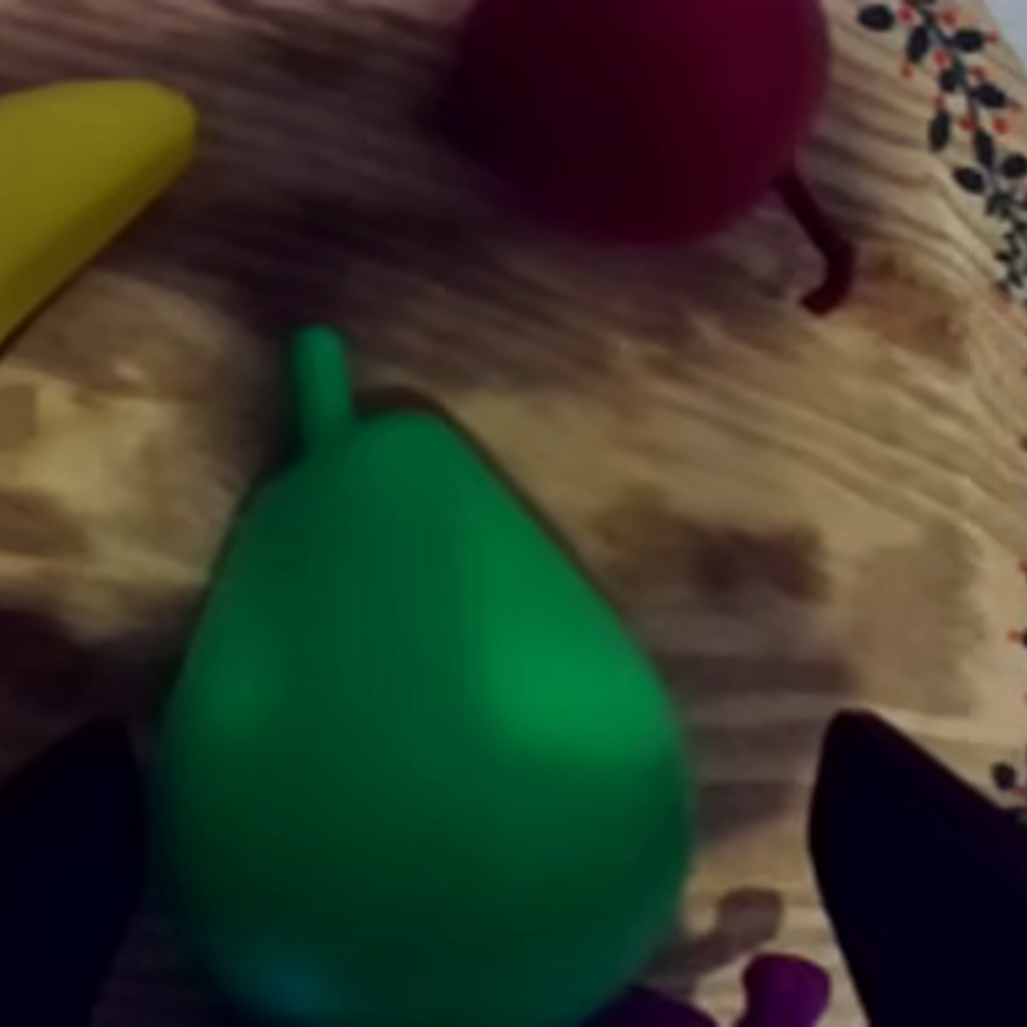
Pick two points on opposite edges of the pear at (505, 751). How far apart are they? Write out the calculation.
Actual size: about 5.9 cm
Edge pixels: (191, 639), (690, 817)
Size in pixels = sqrt((690 - 191)^2 + (817 - 639)^2) = 530 px
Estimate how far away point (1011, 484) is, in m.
0.176
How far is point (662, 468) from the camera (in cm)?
16.1
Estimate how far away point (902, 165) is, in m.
0.161
